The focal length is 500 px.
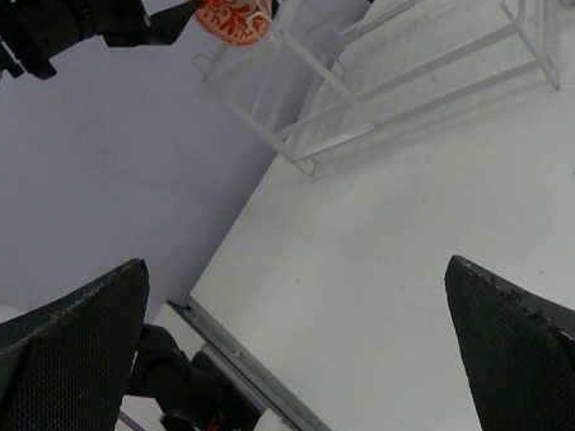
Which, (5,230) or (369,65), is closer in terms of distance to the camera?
(5,230)

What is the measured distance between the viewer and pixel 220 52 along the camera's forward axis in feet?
2.142

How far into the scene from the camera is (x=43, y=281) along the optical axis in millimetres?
817

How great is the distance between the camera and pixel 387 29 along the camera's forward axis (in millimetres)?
872

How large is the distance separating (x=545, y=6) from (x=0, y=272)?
0.842m

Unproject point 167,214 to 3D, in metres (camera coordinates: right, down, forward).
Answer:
(-0.213, -0.003, 0.897)

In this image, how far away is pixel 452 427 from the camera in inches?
16.70

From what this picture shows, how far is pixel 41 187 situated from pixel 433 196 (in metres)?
0.593

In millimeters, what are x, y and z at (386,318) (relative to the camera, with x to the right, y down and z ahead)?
(106, 110, 538)

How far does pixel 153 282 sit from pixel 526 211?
2.134 feet

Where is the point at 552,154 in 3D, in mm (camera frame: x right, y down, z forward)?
(265, -61, 486)

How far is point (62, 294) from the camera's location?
83.6cm

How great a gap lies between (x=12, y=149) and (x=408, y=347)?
0.638m

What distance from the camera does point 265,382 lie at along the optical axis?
628 millimetres

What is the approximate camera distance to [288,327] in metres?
0.652

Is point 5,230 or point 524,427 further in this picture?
point 5,230

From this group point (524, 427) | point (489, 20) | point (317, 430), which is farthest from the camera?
point (489, 20)

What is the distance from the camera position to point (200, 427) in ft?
2.110

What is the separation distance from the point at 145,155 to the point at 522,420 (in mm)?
825

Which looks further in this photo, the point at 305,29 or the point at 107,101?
the point at 305,29

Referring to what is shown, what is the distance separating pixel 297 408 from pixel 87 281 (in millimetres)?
462

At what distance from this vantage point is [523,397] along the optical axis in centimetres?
9.6

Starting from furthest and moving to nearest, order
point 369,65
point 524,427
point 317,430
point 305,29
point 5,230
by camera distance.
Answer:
point 305,29, point 369,65, point 5,230, point 317,430, point 524,427
